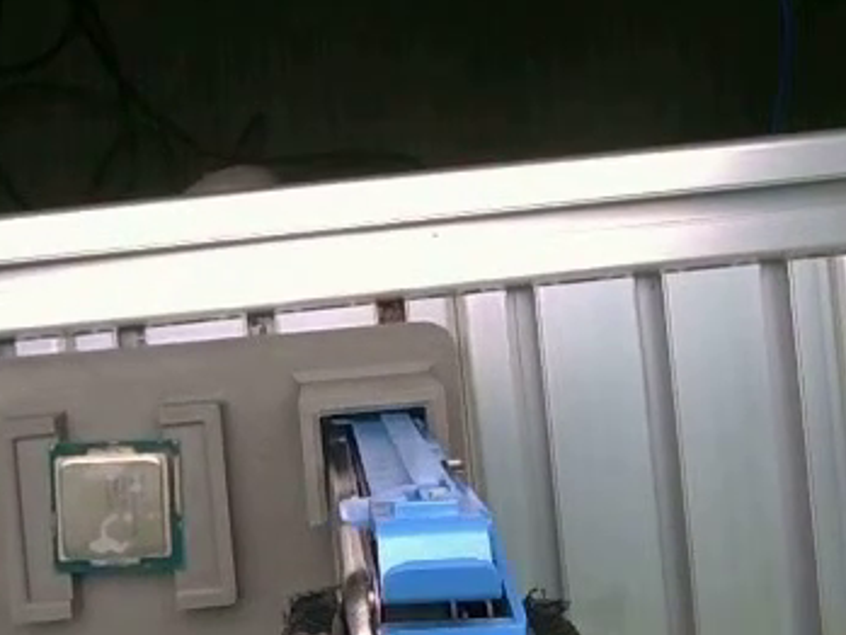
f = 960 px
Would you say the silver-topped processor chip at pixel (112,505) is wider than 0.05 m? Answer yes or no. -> No.
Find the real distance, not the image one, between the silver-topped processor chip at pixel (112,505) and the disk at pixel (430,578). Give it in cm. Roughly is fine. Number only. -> 15
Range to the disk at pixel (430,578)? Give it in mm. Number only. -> 141
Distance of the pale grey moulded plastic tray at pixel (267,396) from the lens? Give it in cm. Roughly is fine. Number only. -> 28
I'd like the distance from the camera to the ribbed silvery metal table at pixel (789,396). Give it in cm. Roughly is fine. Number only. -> 29
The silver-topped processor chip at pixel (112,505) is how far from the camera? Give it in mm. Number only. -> 271
